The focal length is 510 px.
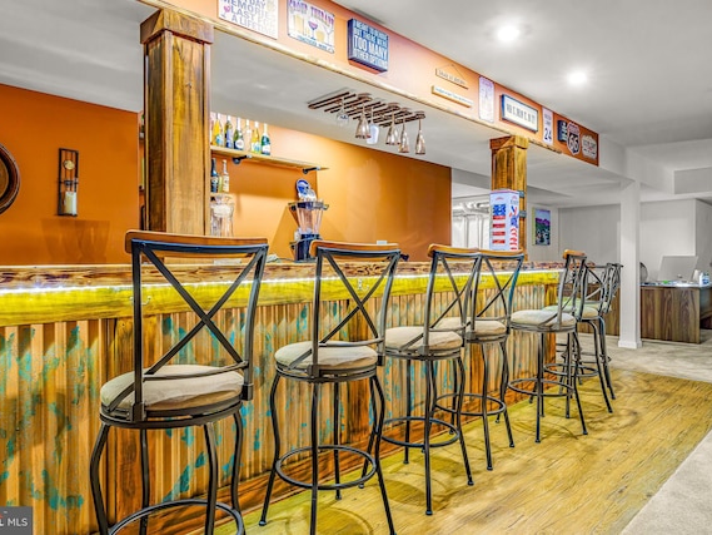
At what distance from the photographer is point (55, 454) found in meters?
1.76

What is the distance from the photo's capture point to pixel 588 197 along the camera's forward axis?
9550mm

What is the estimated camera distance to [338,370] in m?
1.91

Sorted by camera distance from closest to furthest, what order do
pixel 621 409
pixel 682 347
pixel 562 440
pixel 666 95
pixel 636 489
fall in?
pixel 636 489 < pixel 562 440 < pixel 621 409 < pixel 666 95 < pixel 682 347

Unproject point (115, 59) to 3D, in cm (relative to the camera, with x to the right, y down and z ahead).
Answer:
(-147, -127, 311)

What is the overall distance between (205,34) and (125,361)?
151 centimetres

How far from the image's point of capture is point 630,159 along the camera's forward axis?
690 cm

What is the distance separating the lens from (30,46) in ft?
9.84

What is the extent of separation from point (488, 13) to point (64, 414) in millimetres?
3047

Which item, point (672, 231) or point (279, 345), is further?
point (672, 231)

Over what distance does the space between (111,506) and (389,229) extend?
4.66 m

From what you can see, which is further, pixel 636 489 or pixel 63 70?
pixel 63 70

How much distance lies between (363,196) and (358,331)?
10.9 ft

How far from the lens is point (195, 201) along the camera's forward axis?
2.29 meters

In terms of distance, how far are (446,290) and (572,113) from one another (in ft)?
9.72

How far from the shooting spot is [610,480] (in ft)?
8.63

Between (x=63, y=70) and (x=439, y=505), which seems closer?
(x=439, y=505)

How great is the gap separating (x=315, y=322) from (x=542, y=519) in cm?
135

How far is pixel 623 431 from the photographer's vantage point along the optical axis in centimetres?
340

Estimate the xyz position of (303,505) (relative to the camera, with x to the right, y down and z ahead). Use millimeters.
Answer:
(-239, 1077, 2328)

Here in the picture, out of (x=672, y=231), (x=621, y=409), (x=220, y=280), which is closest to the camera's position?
(x=220, y=280)

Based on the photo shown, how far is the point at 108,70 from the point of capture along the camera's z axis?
3.33 meters

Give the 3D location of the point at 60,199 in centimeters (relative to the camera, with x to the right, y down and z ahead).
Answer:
(-226, -52, 390)
